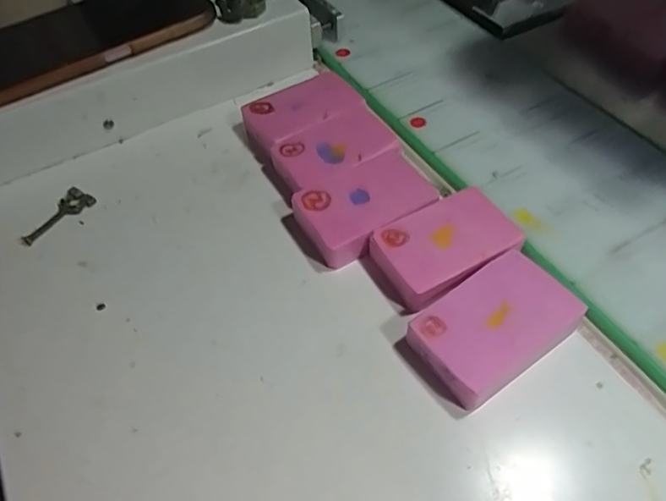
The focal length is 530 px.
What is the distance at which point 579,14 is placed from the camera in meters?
0.404

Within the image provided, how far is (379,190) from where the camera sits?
29.1 centimetres

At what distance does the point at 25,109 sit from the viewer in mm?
315

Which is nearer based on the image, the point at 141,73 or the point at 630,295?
the point at 630,295

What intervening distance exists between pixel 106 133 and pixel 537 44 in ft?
1.047

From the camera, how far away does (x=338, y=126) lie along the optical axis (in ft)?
1.066

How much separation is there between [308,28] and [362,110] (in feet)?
0.302

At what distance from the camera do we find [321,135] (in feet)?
1.059

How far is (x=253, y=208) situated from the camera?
1.029ft

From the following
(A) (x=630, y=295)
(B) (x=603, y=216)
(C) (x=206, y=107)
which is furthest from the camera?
(C) (x=206, y=107)

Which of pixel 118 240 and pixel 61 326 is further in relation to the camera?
pixel 118 240

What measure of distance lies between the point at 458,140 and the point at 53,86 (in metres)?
0.247

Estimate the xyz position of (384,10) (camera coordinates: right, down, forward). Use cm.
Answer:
(4.2, -19.5, 43.3)

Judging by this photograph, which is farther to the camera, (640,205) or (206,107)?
(206,107)

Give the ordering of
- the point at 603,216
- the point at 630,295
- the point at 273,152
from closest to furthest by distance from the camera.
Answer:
1. the point at 630,295
2. the point at 603,216
3. the point at 273,152

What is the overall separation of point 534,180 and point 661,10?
0.193 metres

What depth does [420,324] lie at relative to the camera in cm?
23.9

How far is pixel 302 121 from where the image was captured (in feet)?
1.086

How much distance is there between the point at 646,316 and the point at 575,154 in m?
0.113

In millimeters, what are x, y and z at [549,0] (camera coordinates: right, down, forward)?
(180, -207, 441)

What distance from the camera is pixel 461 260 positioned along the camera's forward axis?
0.851 feet

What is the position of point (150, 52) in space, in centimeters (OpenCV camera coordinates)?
(-11.6, -12.6, 33.8)

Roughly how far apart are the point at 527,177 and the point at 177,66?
0.230 meters
